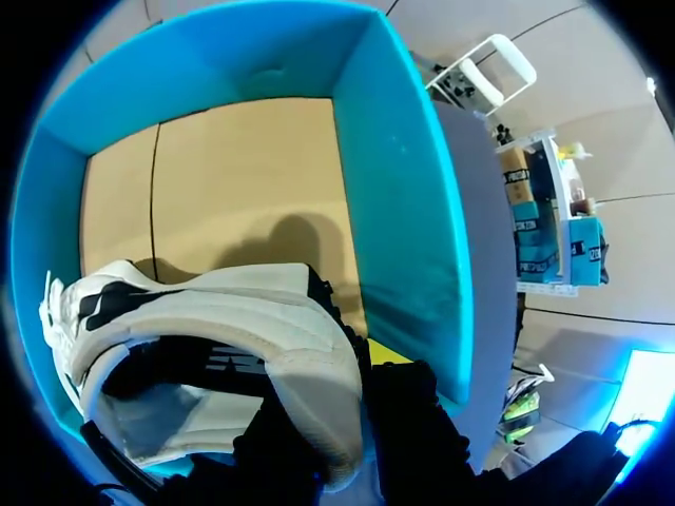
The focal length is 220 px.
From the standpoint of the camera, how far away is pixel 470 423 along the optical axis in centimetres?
31.2

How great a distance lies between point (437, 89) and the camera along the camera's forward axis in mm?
1151

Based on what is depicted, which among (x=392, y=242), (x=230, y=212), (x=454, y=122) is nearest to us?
(x=392, y=242)

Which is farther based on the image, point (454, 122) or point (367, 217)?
point (454, 122)

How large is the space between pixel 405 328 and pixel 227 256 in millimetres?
166

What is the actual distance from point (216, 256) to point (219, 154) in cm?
10.3

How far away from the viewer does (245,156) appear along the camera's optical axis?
0.18 metres

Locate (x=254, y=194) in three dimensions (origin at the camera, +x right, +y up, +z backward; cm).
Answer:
(-9.3, 6.2, -19.0)

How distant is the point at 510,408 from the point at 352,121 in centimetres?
163.0

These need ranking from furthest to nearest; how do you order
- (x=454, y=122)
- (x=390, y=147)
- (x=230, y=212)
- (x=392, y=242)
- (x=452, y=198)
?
1. (x=454, y=122)
2. (x=230, y=212)
3. (x=392, y=242)
4. (x=390, y=147)
5. (x=452, y=198)

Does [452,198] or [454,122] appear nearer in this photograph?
[452,198]

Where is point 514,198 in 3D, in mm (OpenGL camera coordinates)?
(835, 314, -899)

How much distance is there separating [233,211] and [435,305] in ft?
0.61

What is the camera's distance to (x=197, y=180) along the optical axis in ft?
0.56

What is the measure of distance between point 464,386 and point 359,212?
0.16m

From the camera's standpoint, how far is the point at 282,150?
197 mm

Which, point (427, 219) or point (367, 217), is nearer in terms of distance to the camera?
point (427, 219)

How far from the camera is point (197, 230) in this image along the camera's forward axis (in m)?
0.17

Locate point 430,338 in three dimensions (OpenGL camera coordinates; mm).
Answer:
(49, -50, -127)

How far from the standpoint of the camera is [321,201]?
0.697 ft

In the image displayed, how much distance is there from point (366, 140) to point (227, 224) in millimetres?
144

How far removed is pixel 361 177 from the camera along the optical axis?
0.18m

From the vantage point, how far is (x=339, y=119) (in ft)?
0.67
